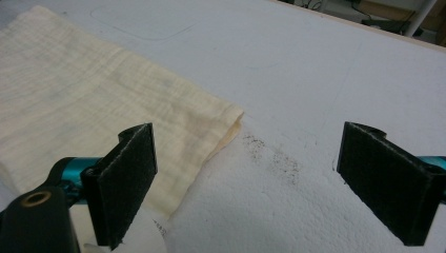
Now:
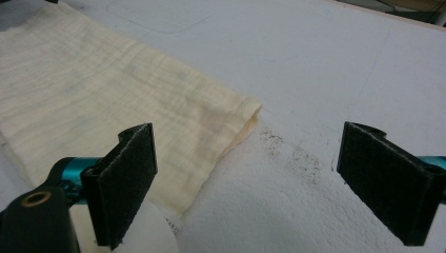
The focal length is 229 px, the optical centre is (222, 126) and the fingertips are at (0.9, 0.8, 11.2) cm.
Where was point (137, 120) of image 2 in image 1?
[124, 127]
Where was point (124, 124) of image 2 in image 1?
[111, 131]
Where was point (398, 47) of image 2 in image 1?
[370, 56]
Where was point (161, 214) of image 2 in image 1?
[149, 217]
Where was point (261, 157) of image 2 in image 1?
[244, 160]
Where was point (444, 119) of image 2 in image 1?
[408, 123]
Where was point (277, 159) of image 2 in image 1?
[259, 162]
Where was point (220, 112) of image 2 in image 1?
[205, 118]
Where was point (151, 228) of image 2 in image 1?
[140, 230]
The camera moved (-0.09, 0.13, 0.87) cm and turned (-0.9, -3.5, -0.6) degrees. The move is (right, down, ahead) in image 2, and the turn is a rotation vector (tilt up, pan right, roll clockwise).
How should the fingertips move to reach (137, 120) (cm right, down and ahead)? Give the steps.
Same point in image 1: (124, 127)
Lens distortion: small
Without the rotation = (124, 127) rotated by (0.9, 3.5, 0.6) degrees = (140, 122)
Disparity in x = 140 - 137 = 3 px, too small to triangulate
Estimated depth ≈ 18.0 cm
Right of the camera = (x - centre x) * depth / focal length = (137 - 222) * 18.0 / 229 = -6.7 cm
Down from the camera = (y - centre y) * depth / focal length = (120 - 126) * 18.0 / 229 = -0.5 cm
From the fingertips = (right, down, depth) - fingertips = (-6.7, -0.5, 18.0) - (0.9, 0.8, 11.2) = (-7.6, -1.3, 6.8) cm
Between the fingers? no
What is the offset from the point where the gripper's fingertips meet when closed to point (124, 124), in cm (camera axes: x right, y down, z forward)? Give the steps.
Same point in image 1: (111, 131)
Lens distortion: small
Without the rotation = (111, 131) rotated by (0.9, 3.5, 0.6) degrees = (128, 126)
Disparity in x = 128 - 124 = 4 px, too small to triangulate
Estimated depth ≈ 17.7 cm
Right of the camera = (x - centre x) * depth / focal length = (124 - 222) * 17.7 / 229 = -7.6 cm
Down from the camera = (y - centre y) * depth / focal length = (124 - 126) * 17.7 / 229 = -0.2 cm
From the fingertips = (right, down, depth) - fingertips = (-7.6, -0.2, 17.7) - (0.9, 0.8, 11.2) = (-8.5, -1.0, 6.5) cm
Between the fingers? no
